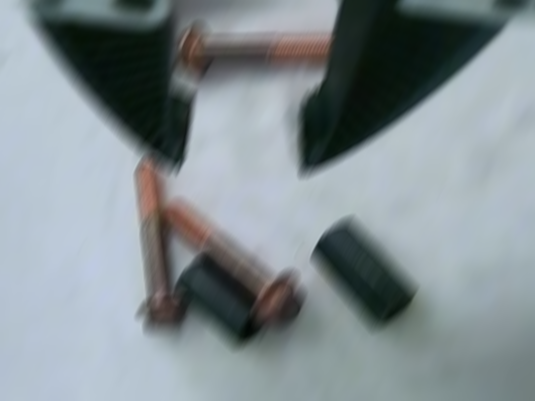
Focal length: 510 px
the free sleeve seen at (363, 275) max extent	0.037 metres
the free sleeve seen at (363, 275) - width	0.017 metres
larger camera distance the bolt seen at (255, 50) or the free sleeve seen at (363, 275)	the bolt
